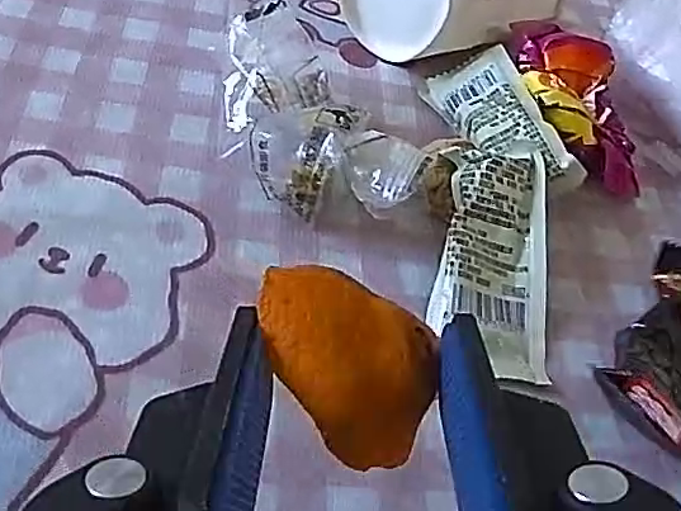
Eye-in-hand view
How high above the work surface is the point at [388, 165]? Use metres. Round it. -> 0.02 metres.
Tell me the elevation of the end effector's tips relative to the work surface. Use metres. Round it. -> 0.06 metres.
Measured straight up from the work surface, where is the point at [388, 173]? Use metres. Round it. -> 0.02 metres.
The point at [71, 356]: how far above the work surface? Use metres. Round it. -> 0.00 metres.
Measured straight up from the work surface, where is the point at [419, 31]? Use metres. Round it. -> 0.02 metres.
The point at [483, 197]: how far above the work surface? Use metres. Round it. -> 0.02 metres.
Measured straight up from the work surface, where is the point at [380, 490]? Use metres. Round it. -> 0.00 metres.
